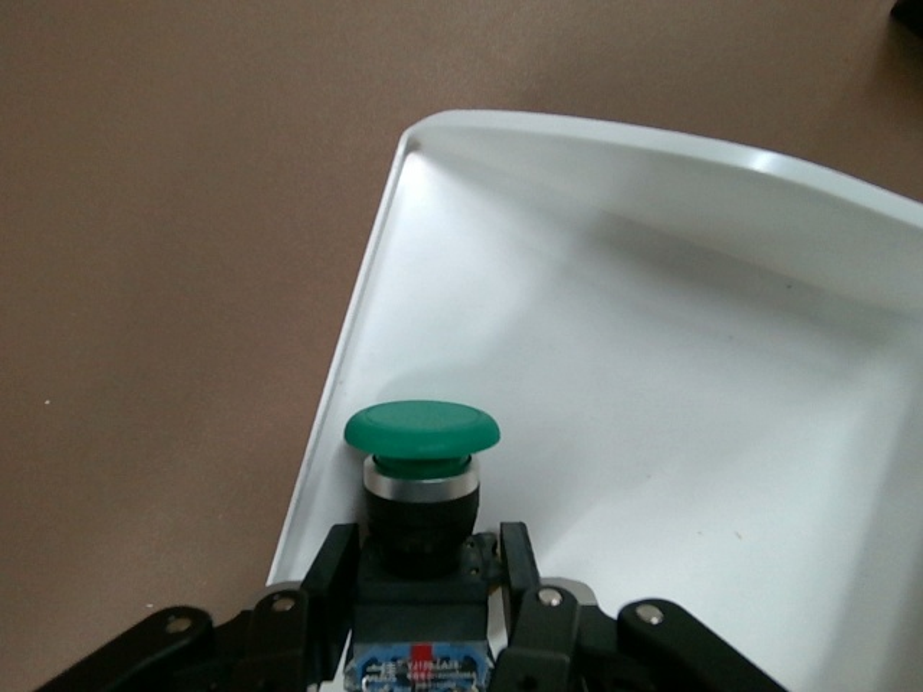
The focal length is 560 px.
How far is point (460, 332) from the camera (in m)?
0.174
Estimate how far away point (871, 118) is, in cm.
25.5
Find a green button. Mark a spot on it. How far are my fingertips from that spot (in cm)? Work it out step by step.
Where the fingertips would meet: pixel (428, 551), depth ≈ 16.4 cm
Green button: pixel (421, 440), depth ≈ 13.6 cm
Ahead = object depth - fingertip depth = 13.6 - 16.4 = -2.8 cm
Right of the fingertips ≈ 0.0 cm
Down from the fingertips ≈ -3.7 cm
Distance = √(ahead² + right² + down²) = √((-2.8)² + 0.0² + (-3.7)²) = 4.6 cm
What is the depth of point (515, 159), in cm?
14.9
